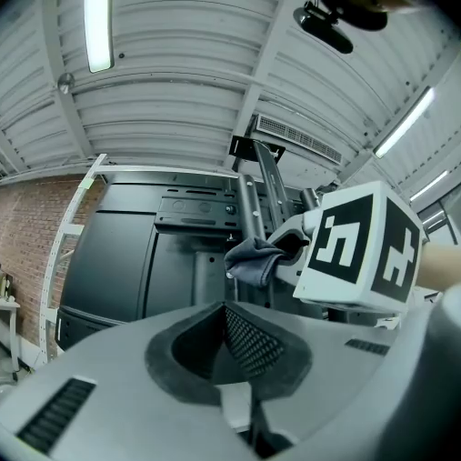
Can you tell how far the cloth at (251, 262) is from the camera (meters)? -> About 0.188 m from the camera.
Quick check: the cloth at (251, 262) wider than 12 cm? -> No
